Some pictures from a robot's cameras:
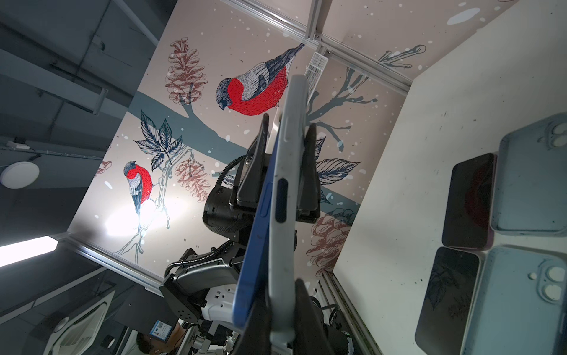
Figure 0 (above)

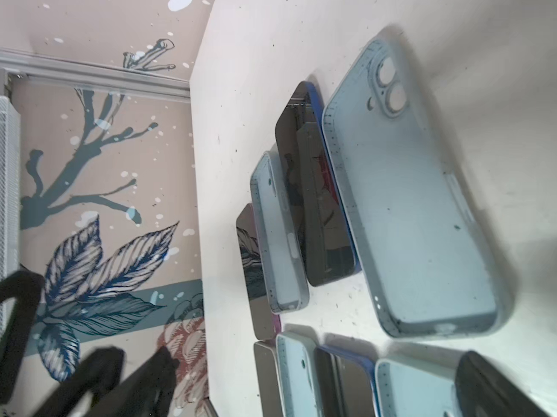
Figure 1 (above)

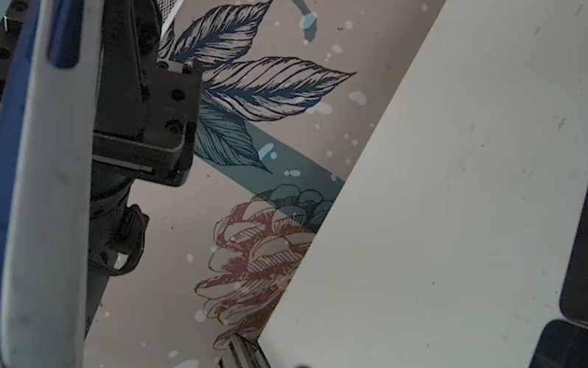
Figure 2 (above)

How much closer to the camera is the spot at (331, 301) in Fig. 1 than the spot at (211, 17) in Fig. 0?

54.6 centimeters

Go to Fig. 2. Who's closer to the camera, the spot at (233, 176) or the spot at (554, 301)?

the spot at (554, 301)

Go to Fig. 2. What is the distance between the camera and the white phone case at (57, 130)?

~7.8 centimeters

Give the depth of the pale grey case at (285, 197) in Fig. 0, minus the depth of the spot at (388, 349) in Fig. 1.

-7.8 centimeters

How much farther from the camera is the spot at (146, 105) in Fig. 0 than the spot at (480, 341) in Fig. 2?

33.2 centimeters

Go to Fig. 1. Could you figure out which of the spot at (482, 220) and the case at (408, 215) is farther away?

the case at (408, 215)

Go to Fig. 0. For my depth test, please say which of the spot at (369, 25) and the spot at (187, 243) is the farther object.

the spot at (187, 243)

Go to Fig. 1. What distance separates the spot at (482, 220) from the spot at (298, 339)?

~18.9 centimeters

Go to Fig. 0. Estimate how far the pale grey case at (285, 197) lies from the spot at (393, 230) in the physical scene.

~47.7 centimeters

